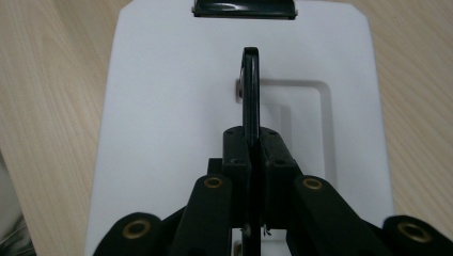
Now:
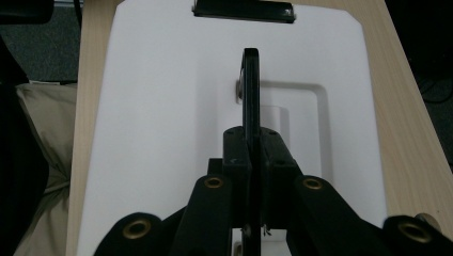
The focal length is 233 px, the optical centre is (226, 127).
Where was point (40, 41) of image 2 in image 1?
out of view
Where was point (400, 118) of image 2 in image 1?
out of view
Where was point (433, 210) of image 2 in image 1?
out of view
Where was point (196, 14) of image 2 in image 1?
moved
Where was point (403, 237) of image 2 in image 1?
on the gripper
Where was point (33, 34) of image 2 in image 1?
out of view
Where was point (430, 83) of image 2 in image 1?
out of view
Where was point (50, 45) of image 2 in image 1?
out of view
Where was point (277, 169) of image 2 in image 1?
on the gripper
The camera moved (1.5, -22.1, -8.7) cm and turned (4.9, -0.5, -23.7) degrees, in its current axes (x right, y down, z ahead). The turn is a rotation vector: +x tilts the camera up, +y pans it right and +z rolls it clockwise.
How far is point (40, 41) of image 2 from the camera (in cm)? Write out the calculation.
In image 1: out of view, so can't triangulate
Depth by eye ≈ 107.8 cm
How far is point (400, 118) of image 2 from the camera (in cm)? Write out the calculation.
In image 1: out of view, so can't triangulate
Depth by eye ≈ 41.8 cm
